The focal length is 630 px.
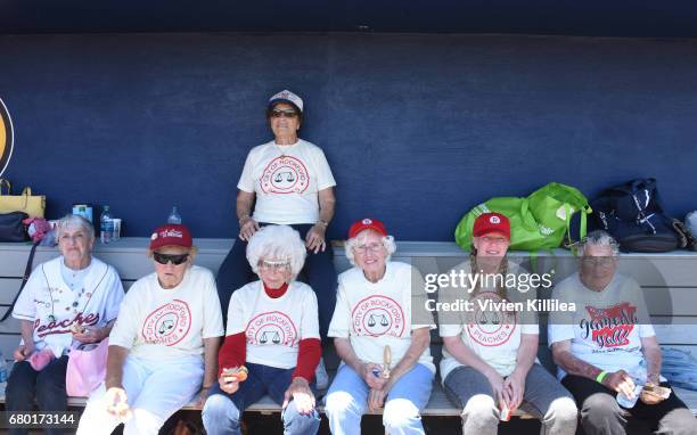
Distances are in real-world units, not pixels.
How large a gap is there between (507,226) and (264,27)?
1.91 meters

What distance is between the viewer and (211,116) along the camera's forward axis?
4.10m

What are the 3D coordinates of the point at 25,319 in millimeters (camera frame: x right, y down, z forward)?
(-1679, 530, 3285)

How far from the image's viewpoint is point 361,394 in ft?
9.29

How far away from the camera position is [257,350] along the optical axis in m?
2.97

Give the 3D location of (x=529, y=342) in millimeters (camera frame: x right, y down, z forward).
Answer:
(867, 599, 3033)

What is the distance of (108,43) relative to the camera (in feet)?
13.4

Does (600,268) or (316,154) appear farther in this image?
(316,154)

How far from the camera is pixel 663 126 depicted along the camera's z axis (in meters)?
4.11

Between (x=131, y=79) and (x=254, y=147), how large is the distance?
3.07 feet

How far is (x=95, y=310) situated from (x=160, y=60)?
1.69 metres

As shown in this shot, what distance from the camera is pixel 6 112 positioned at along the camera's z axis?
4.18 metres

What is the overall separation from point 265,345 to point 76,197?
6.57 ft

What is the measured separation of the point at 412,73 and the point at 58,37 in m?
2.31

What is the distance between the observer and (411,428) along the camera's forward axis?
2.65m

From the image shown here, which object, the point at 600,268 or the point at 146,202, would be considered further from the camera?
the point at 146,202

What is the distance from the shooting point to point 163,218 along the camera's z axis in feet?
13.6

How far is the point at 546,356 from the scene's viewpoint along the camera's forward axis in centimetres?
357

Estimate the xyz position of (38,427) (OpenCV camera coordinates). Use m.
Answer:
(-1.50, 1.01, 3.05)

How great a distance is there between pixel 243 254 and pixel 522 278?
1.49 m

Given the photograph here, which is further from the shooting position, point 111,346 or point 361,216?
point 361,216
